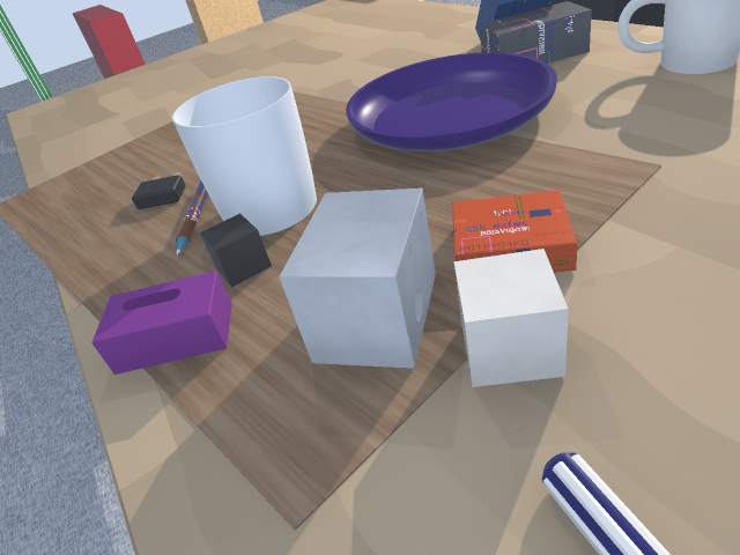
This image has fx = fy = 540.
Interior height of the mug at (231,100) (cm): 9.3
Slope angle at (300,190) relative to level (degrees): 85
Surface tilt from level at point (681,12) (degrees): 87
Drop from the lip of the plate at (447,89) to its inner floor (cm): 2.4
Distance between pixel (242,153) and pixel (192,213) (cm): 10.7
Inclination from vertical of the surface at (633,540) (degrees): 82
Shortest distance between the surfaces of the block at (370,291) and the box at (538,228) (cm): 1.4
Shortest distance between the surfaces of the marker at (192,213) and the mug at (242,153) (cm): 2.3
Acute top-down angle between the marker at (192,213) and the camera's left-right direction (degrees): 87
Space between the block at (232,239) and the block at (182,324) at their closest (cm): 1.9
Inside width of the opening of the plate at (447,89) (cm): 19.4
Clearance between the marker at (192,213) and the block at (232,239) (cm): 4.0
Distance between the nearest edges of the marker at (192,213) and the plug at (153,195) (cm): 1.9
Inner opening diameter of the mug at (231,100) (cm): 9.0
